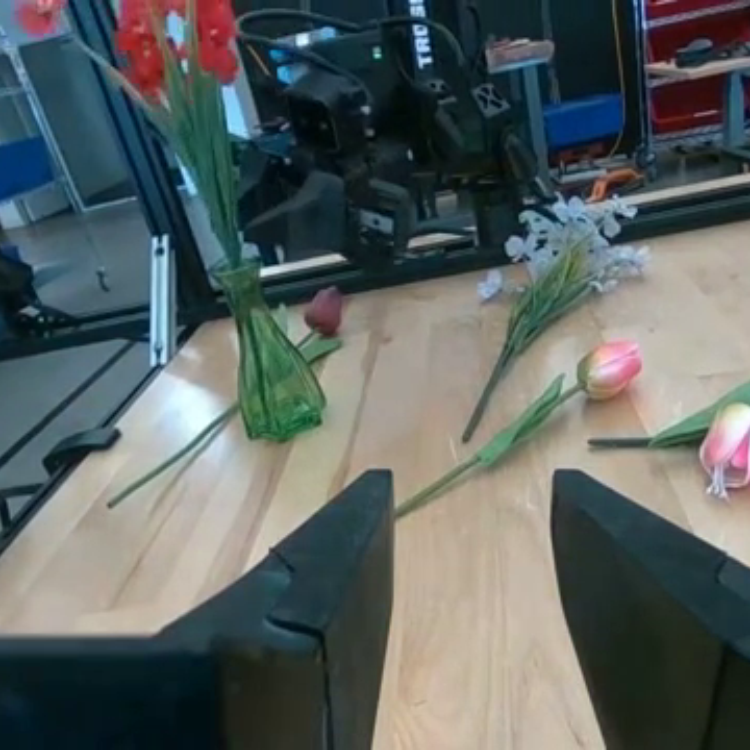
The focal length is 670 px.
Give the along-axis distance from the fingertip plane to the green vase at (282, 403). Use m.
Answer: Approx. 0.353 m
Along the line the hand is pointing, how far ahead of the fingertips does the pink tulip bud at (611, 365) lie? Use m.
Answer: Approx. 0.311 m
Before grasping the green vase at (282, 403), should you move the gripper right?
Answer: Nope
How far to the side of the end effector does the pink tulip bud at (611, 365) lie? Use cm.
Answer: 11.6 cm to the right
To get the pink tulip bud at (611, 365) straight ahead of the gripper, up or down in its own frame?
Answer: Down
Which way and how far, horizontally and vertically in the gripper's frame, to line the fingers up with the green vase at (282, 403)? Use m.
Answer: 0.106 m to the left and 0.133 m down
